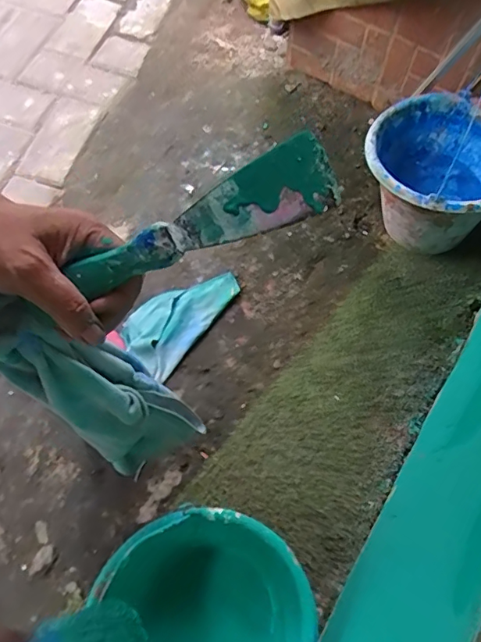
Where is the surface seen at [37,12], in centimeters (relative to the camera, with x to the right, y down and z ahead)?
(-48.2, -73.9, 128.7)

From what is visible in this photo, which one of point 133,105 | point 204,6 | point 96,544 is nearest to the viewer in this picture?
point 96,544

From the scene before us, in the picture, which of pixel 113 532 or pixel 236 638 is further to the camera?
pixel 113 532

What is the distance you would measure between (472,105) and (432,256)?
260 mm

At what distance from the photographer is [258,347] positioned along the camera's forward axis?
0.837 m

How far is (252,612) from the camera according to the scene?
632mm

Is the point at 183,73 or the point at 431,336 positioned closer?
the point at 431,336

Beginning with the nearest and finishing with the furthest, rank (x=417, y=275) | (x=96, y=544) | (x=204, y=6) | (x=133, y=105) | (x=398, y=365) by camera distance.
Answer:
(x=96, y=544)
(x=398, y=365)
(x=417, y=275)
(x=133, y=105)
(x=204, y=6)

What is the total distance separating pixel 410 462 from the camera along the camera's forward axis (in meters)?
0.651

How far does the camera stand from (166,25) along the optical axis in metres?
1.249

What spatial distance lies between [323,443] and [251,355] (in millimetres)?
197

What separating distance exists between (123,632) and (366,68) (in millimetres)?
1087

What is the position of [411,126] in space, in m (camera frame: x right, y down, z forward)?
(0.317, -0.355, 0.897)

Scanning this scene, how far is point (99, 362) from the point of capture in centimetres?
42.9

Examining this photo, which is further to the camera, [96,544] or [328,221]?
[328,221]

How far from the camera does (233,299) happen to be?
2.887ft

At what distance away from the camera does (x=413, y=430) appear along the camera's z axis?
734 millimetres

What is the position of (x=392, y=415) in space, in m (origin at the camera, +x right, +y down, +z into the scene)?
(0.247, 0.155, 0.749)

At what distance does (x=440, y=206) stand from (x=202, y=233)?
0.541 meters

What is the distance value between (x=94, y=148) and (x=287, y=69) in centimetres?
48.3

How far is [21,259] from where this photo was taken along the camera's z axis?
28.0cm

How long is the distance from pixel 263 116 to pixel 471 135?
43.3 centimetres

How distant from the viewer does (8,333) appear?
31.2 centimetres
